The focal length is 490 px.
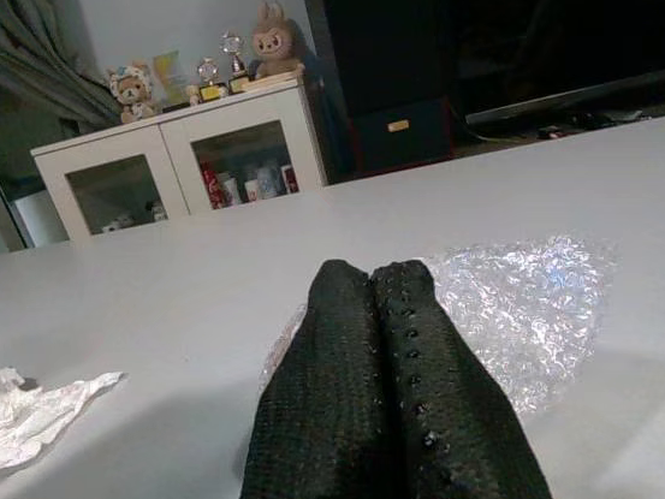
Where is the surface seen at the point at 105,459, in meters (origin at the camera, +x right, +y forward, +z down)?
(-0.124, 0.267, 0.114)

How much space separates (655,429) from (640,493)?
3.4 cm

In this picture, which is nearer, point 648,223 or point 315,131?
point 648,223

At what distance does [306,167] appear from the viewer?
46.52 inches

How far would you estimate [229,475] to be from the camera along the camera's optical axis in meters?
0.23

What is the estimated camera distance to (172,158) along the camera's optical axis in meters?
1.21

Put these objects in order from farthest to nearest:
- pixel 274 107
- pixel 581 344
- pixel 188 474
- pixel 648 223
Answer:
pixel 274 107, pixel 648 223, pixel 188 474, pixel 581 344

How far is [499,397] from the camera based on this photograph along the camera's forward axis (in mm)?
66

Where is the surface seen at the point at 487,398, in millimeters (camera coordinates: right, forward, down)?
(20, 64, 19)

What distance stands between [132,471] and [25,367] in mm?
216

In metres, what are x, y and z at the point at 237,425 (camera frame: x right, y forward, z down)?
(-0.051, 0.265, 0.095)

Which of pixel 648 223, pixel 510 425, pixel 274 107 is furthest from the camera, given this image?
pixel 274 107

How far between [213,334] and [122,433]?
0.10 m

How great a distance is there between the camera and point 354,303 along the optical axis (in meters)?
0.08

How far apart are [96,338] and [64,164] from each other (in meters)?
0.98

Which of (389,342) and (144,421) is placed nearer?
(389,342)

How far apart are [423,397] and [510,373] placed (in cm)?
10.7

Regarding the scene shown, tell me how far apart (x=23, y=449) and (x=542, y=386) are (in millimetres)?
296

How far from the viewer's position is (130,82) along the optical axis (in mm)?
1393

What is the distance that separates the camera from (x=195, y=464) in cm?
24.4

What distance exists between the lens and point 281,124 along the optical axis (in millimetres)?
1148

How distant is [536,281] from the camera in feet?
0.56
